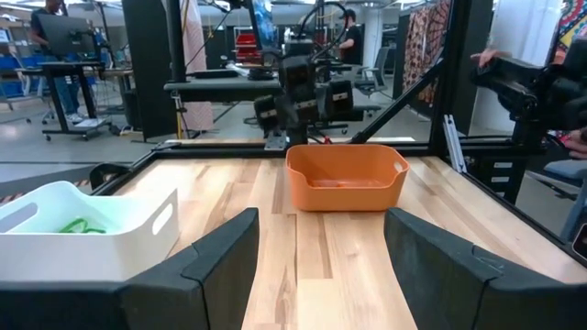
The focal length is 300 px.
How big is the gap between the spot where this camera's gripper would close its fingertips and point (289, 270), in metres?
0.28

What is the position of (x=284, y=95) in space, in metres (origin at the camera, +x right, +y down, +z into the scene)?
(-0.021, -0.132, 0.544)

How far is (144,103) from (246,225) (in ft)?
12.63

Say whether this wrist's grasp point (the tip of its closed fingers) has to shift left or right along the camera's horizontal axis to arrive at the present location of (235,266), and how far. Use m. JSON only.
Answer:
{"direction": "left", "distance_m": 0.026}

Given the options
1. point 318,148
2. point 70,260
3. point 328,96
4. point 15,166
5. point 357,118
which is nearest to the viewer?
point 70,260

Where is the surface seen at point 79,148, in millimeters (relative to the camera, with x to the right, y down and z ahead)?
(-2593, -236, 3521)

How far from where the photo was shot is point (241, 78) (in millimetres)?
1194

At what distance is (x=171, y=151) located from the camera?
764mm

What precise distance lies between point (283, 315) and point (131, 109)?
4319 mm

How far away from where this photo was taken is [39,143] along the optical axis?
3.73m

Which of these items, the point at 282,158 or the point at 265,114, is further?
the point at 282,158

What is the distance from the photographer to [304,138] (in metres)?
0.74

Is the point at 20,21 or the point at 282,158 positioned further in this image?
the point at 20,21

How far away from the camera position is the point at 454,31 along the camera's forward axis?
0.66 metres

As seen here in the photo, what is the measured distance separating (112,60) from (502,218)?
496.3 cm

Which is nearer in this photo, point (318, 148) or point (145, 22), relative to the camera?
point (318, 148)

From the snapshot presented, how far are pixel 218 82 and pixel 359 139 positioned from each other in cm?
61.5

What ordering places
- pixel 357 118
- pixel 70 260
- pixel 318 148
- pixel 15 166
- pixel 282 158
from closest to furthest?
pixel 70 260 < pixel 318 148 < pixel 282 158 < pixel 357 118 < pixel 15 166

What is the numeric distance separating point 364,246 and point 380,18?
5183 mm

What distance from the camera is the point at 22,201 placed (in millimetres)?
386

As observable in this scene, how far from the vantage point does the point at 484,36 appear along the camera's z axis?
3.35m

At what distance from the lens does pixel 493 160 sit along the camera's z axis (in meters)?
0.76

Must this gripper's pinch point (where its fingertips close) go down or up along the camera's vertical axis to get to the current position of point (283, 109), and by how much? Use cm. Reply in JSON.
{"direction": "up", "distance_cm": 12.7}

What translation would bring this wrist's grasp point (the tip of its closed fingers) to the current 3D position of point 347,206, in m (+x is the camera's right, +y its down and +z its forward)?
(0.075, 0.046, 0.385)

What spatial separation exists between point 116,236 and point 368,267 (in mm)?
292

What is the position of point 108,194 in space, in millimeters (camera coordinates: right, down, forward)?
(-357, 51, 561)

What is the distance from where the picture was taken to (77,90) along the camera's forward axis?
4.17m
